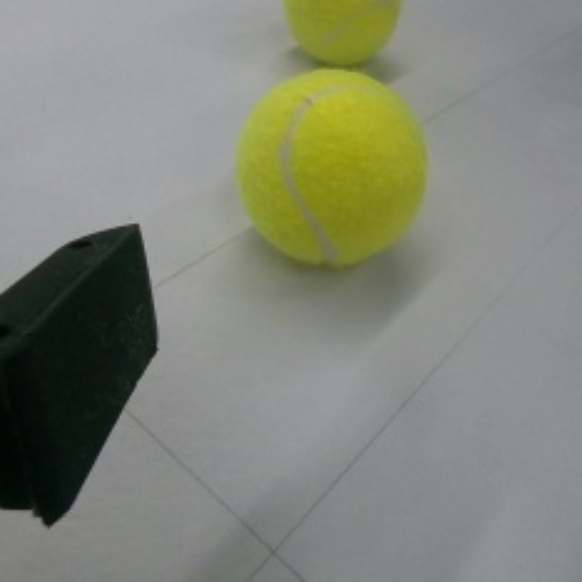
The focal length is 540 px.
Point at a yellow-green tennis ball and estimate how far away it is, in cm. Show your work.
Position in the image: (339, 28)
Edge pixels: (292, 33), (391, 33)
Span in pixels = 391 − 292 = 99 px
Physical span ≈ 5.6 cm
Depth = focal length × physical span / span in pixels = 540 × 5.6 / 99 = 30.5 cm
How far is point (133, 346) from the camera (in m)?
0.090
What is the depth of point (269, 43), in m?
0.337
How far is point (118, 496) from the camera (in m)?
0.135
